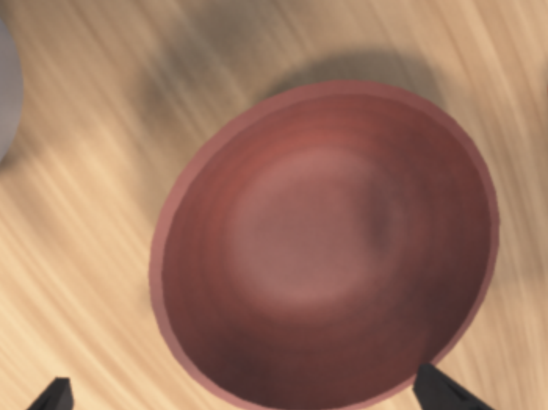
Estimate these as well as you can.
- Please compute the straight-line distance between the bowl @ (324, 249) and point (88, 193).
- 6.9 centimetres
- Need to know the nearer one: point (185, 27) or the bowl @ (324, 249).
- point (185, 27)
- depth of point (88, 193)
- 11.7 centimetres
